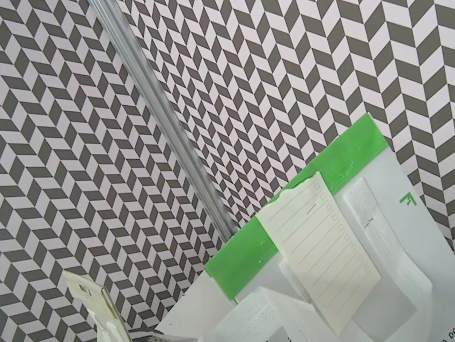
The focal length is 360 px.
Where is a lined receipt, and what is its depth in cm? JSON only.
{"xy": [322, 254], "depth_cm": 30.0}
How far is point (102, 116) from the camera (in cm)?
64.7
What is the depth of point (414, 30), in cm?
37.6
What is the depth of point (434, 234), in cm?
34.8
